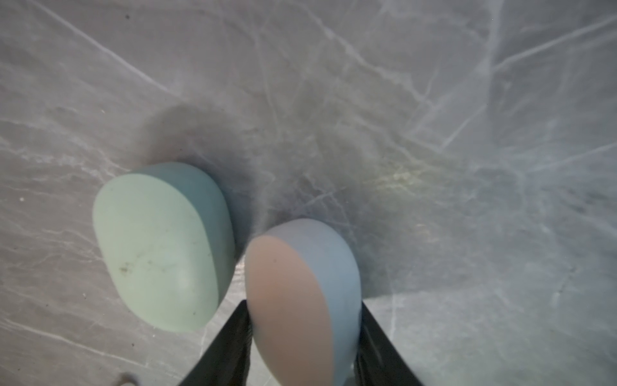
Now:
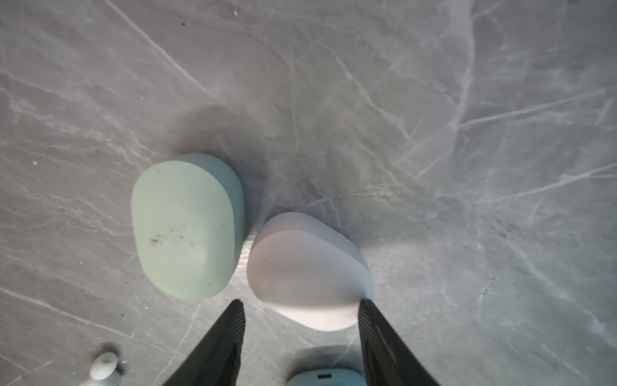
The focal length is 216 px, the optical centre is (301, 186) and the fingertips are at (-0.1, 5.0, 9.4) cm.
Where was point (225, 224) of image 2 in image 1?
[197, 242]
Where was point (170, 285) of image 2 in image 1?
[155, 317]
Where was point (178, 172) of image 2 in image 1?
[134, 187]
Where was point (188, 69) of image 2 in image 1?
[143, 69]
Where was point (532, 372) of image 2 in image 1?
out of view
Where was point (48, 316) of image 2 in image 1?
[67, 349]
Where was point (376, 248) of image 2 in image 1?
[399, 247]
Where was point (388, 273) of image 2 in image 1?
[421, 276]
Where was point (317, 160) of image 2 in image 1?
[307, 149]
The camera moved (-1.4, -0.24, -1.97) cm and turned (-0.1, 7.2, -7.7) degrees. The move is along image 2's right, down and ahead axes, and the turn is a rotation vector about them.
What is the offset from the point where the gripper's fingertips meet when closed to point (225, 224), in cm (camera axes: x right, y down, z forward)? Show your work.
Match in image 1: (197, 242)
Lens distortion: small
With the camera's turn undone = (197, 242) rotated by (0.1, -7.2, 7.7) degrees = (154, 228)
Shift in x = 154 - 225 = -71 px
Pixels from centre = 154 - 301 = -147 px
Depth = (focal length × move right - pixels from centre × move ahead) / shift = (216 × (-1.4) - (-147) × (-1.97)) / (-71) = (-302.4 - 289.59) / (-71) = -591.99 / (-71) = 8.3 cm
Right of the camera = (x - centre x) × depth / focal length = (225 - 301) × 8.3 / 216 = -2.9 cm
Down from the camera = (y - centre y) × depth / focal length = (224 - 186) × 8.3 / 216 = 1.5 cm
Offset = (right, down, depth) - fingertips = (-2.9, 1.5, 8.3) - (-0.1, 5.0, 9.4) = (-2.8, -3.5, -1.1) cm
If I closed now, would that point be between the fingertips? no
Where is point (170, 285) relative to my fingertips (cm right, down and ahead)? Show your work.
Match in image 1: (155, 317)
Lens distortion: small
With the camera's turn undone = (155, 317) rotated by (0.1, -7.2, 7.7) degrees = (93, 306)
Shift in x = 93 - 170 = -77 px
Pixels from centre = 93 - 301 = -208 px
Depth = (focal length × move right - pixels from centre × move ahead) / shift = (216 × (-1.4) - (-208) × (-1.97)) / (-77) = (-302.4 - 409.76) / (-77) = -712.16 / (-77) = 9.2 cm
Right of the camera ≈ -5.6 cm
Down from the camera ≈ 4.0 cm
Offset = (right, down, depth) - fingertips = (-5.6, 4.0, 9.2) - (-0.1, 5.0, 9.4) = (-5.5, -1.0, -0.2) cm
If I closed now, would that point be between the fingertips? no
